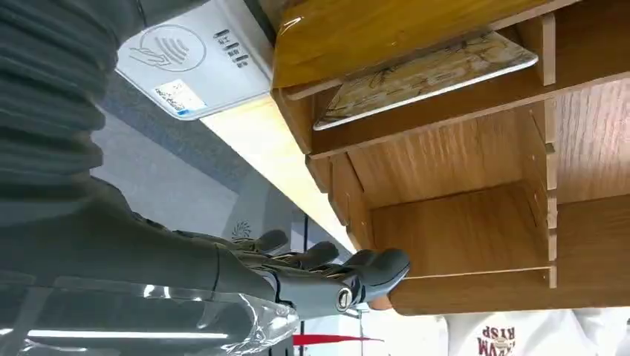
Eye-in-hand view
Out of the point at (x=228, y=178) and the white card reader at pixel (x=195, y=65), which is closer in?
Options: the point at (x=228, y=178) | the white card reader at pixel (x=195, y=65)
the white card reader at pixel (x=195, y=65)
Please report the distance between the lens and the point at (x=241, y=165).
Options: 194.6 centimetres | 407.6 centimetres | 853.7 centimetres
194.6 centimetres
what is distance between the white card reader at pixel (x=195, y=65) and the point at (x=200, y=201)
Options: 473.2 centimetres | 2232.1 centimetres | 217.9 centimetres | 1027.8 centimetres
217.9 centimetres
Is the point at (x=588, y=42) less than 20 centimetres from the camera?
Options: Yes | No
Yes
